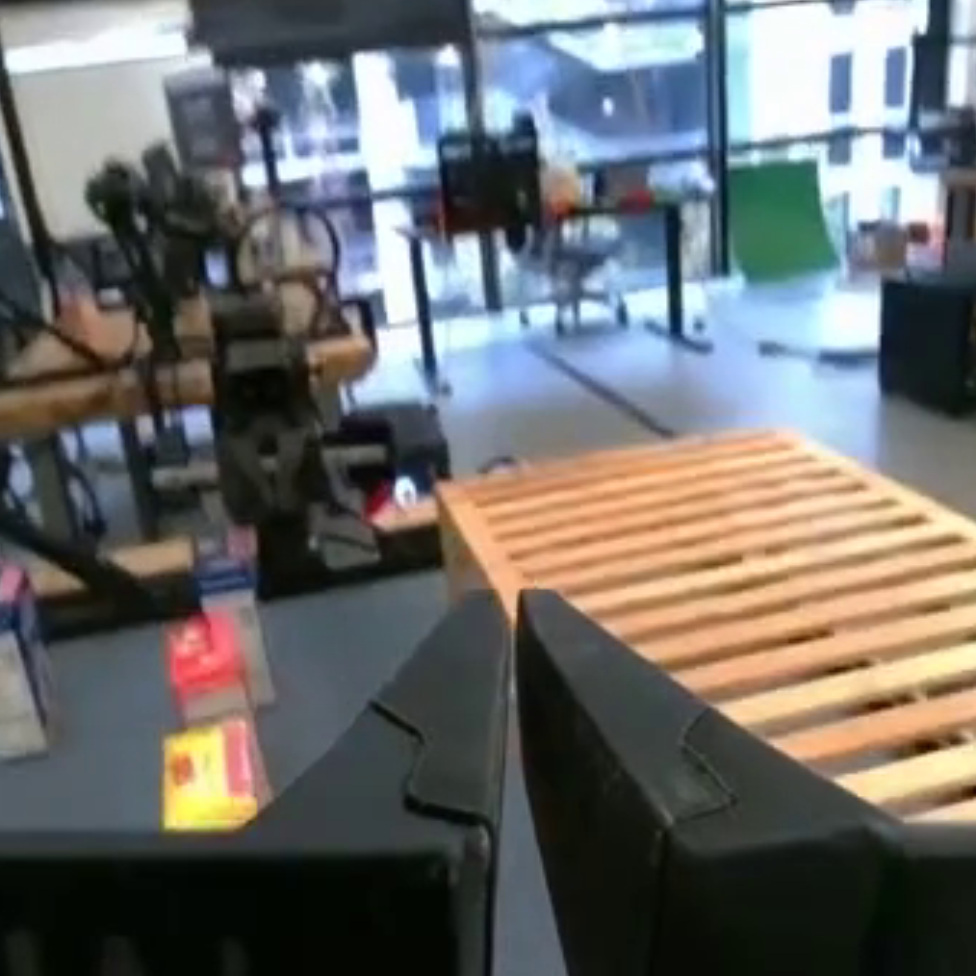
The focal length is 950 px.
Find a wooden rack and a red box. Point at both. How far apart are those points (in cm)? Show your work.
Wooden rack: at (934, 662), depth ≈ 38.9 cm
Red box: at (200, 642), depth ≈ 55.7 cm
Offset in the image plane ≈ 34.7 cm
Depth offset = 55.7 - 38.9 = 16.8 cm
Total distance = √(offset in the image plane² + depth offset²) = √(34.7² + 16.8²) = 38.6 cm
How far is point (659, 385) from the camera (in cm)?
391.6
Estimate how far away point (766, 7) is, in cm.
449.3
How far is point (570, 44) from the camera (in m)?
4.36
